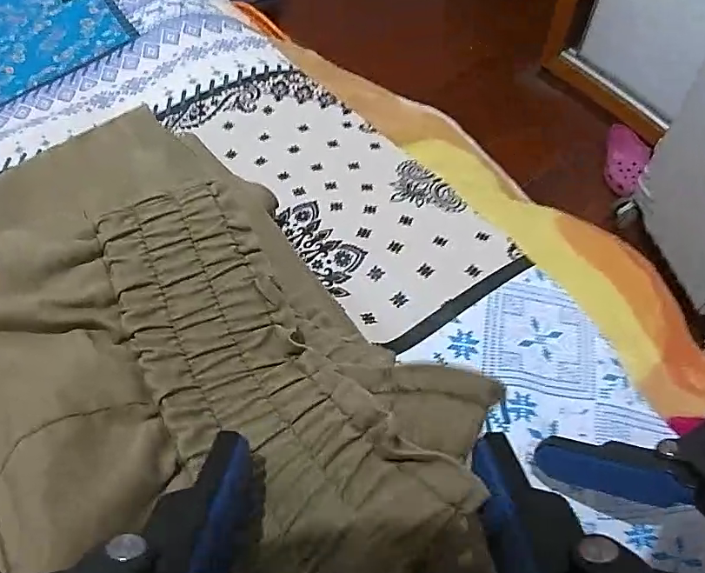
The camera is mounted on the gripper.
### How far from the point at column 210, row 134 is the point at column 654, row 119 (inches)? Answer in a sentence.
From the point at column 654, row 119 to the point at column 210, row 134 it is 45.0 in.

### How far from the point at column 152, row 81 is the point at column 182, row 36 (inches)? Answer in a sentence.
From the point at column 182, row 36 to the point at column 152, row 81 it is 2.0 in.

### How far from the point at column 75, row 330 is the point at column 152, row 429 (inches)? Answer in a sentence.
From the point at column 152, row 429 to the point at column 75, row 330 it is 1.7 in.

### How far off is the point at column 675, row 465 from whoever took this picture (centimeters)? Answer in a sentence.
In camera coordinates, the point at column 675, row 465 has a depth of 14.3 cm.

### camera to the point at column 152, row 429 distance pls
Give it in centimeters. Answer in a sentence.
The distance from the camera to the point at column 152, row 429 is 13.4 cm.

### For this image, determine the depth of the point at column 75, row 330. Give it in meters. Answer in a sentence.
The point at column 75, row 330 is at a depth of 0.150 m.

